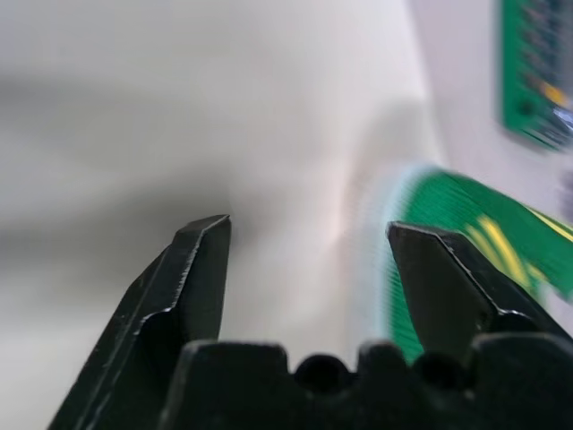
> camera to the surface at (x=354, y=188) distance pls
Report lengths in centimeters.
It's about 13.5 centimeters away.
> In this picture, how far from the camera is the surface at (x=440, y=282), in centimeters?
The surface at (x=440, y=282) sits about 7.8 centimeters away.
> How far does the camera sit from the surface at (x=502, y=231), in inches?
The depth is 4.4 inches.
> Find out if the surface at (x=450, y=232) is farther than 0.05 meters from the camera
yes
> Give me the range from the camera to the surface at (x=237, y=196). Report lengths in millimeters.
102 millimeters or so.
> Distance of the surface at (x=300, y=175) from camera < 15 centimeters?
yes
